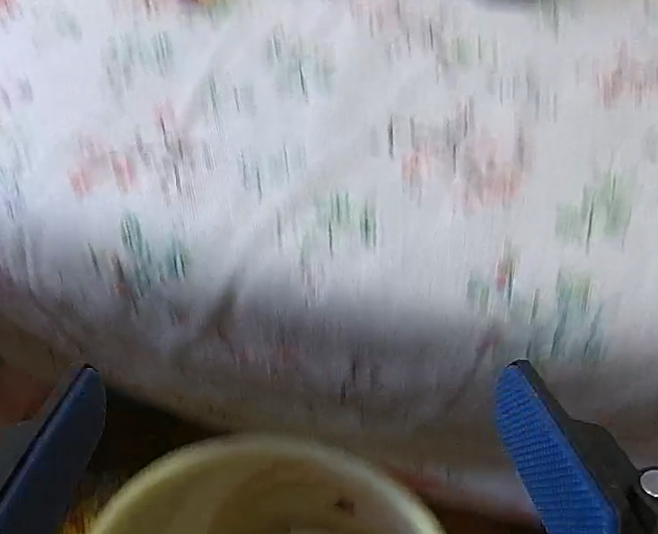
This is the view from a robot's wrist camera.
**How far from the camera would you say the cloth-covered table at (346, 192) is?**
18.2 centimetres.

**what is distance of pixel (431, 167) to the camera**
18.7 centimetres.

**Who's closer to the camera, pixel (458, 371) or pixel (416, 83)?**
Pixel (458, 371).

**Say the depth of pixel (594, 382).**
15.6 centimetres.

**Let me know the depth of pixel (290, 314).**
17.1 centimetres.

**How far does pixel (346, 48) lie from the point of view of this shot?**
23.5 centimetres.

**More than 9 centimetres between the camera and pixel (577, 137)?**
Yes.

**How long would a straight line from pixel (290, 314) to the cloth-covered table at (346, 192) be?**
4.5 centimetres.

